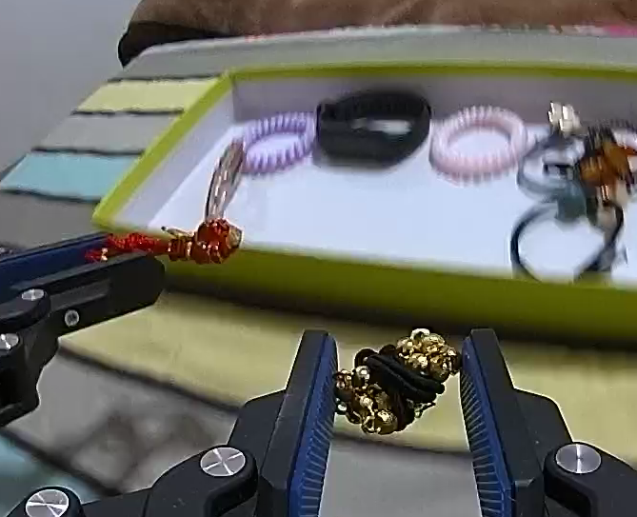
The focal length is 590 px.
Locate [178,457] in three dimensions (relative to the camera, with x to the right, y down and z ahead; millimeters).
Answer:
(-55, 77, 213)

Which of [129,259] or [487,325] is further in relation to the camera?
[487,325]

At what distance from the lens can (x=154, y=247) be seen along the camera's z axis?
19.7cm

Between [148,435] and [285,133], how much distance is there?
20.4cm

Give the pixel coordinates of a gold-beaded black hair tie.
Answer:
(397, 376)

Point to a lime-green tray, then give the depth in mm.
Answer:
[397, 278], 217 mm

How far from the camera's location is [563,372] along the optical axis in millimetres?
193

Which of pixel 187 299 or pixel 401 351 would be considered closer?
pixel 401 351

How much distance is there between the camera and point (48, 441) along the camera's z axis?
0.234m

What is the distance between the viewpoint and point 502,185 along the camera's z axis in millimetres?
271

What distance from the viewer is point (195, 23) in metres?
0.805

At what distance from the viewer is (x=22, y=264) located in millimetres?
180

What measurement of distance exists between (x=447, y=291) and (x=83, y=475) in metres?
0.165

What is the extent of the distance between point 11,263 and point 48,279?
1.15 inches

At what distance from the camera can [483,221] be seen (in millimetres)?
258

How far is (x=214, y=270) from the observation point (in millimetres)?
267

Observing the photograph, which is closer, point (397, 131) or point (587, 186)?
point (587, 186)

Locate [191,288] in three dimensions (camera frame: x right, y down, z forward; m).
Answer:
(-0.061, 0.015, 0.278)

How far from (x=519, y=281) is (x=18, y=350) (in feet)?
0.513
